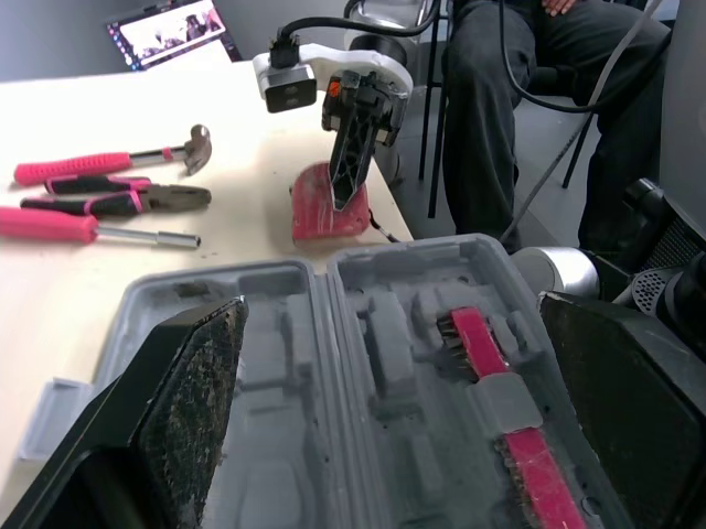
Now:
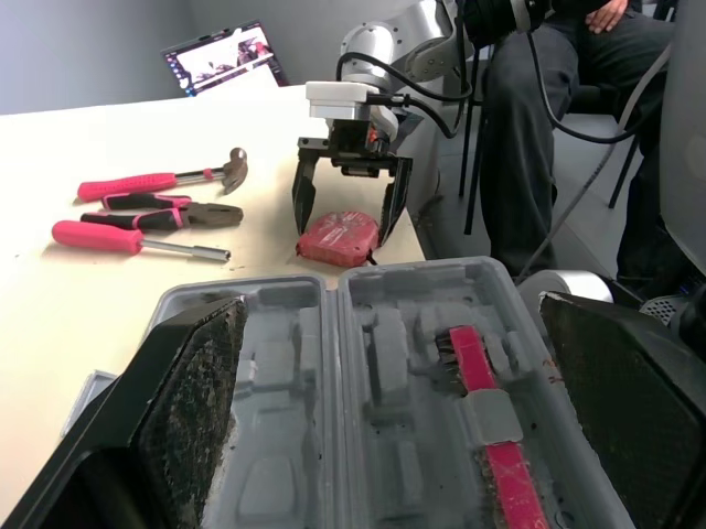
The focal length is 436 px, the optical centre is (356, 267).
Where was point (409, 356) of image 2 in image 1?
[412, 342]
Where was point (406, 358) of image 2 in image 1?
[409, 345]
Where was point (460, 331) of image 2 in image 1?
[463, 312]
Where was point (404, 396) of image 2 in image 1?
[410, 385]
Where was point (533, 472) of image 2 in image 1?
[557, 458]
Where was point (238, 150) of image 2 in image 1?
[200, 127]
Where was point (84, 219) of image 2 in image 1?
[25, 206]
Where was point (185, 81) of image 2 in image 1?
[131, 55]
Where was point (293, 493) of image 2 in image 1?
[300, 501]
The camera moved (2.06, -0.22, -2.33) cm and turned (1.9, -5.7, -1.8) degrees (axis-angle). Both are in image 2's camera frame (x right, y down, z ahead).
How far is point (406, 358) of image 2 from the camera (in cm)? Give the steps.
Same point in image 1: (409, 345)
Lens distortion: small
With the camera's turn undone = (409, 345) rotated by (-1.9, 5.7, 1.8) degrees = (451, 364)
Disparity in x = 451 - 406 = 45 px
Pixels from centre = 451 - 356 = 95 px
Depth = (focal length * move right - pixels from centre * move ahead) / disparity = (436 * 2.06 - 95 * (-2.33)) / 45 = (898.16 - (-221.35)) / 45 = 1119.51 / 45 = 24.9 cm
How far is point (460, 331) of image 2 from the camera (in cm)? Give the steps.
Same point in image 1: (463, 312)
Lens distortion: small
With the camera's turn undone = (463, 312) rotated by (-1.9, 5.7, 1.8) degrees = (509, 332)
Disparity in x = 509 - 460 = 49 px
Pixels from centre = 509 - 356 = 153 px
Depth = (focal length * move right - pixels from centre * move ahead) / disparity = (436 * 2.06 - 153 * (-2.33)) / 49 = (898.16 - (-356.49)) / 49 = 1254.65 / 49 = 25.6 cm
